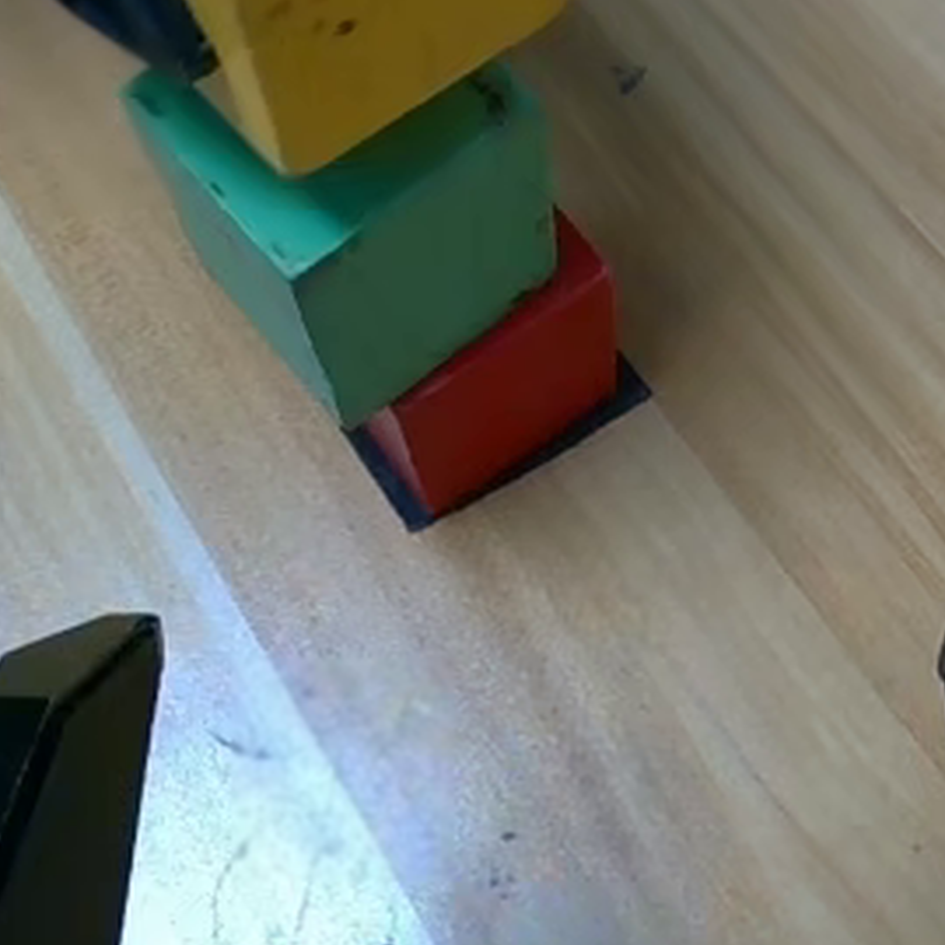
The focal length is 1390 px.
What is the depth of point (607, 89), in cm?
26.9
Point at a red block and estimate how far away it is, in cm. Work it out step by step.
Pixel: (519, 383)
Opposite edges: (413, 490), (609, 276)
Span in the image = √((609 - 413)² + (490 - 276)²) = 290 px
True span ≈ 4.6 cm
Depth = focal length · true span / span in the image = 1390 · 4.6 / 290 = 22.0 cm
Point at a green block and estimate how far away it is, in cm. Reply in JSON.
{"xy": [372, 260], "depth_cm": 17.9}
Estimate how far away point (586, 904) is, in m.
0.212
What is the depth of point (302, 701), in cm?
23.1
